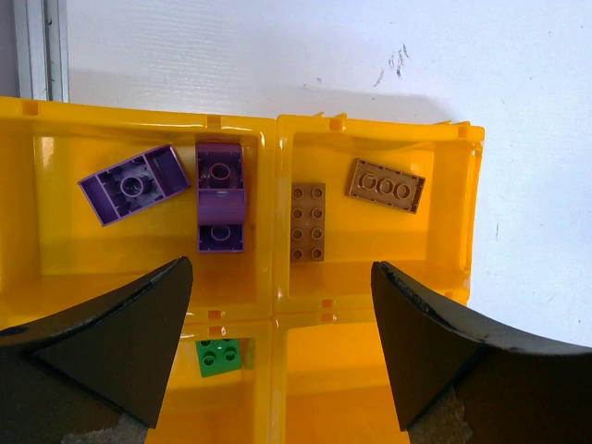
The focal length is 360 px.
**Question:** How far does the TCP still need to travel forward to reach the level of the purple lego at column 124, row 189?
A) 16.0 cm
B) 7.5 cm
**Answer:** B)

**Question:** Lateral shift needed to align the end effector with the green two-by-two lego brick at column 218, row 355?
A) right by 5.2 cm
B) left by 5.2 cm
**Answer:** B)

**Question:** Determine the left-right offset of the purple lego at column 124, row 189 from the fingertips.
A) left by 10.0 cm
B) right by 10.0 cm
**Answer:** A)

**Question:** What is the forward (approach-axis) distance from the jaw tips to the green two-by-two lego brick at column 218, row 355?
**Answer:** 1.6 cm

